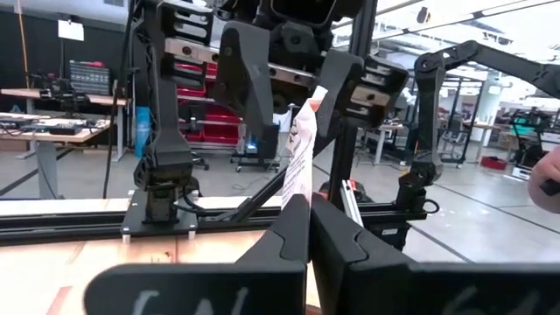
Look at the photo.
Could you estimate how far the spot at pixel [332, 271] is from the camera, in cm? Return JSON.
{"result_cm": 7.1}

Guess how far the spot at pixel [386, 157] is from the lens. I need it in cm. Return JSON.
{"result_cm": 494.4}

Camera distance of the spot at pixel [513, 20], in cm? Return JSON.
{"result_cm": 440.7}

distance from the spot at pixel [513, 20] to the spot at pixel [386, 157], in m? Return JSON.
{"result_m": 2.870}

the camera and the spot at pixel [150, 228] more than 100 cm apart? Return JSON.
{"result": false}

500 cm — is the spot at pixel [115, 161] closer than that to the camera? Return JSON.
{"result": true}

